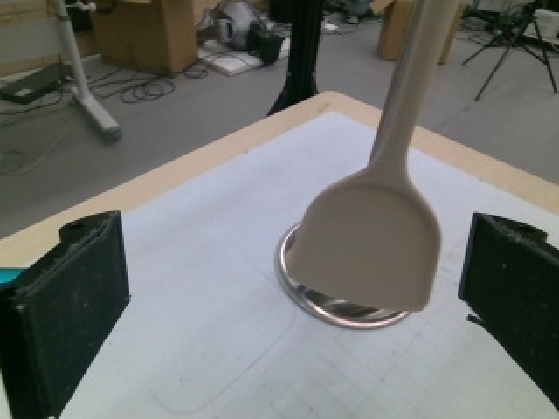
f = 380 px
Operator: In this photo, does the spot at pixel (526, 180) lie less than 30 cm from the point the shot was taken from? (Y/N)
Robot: N
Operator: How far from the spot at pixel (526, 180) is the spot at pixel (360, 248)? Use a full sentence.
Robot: The real-world distance between the spot at pixel (360, 248) and the spot at pixel (526, 180) is approximately 43 cm.
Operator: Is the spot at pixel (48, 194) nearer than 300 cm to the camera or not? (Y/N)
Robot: Y
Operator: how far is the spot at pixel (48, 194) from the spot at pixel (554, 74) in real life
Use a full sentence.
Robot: The direct distance between the spot at pixel (554, 74) and the spot at pixel (48, 194) works out to 307 cm.
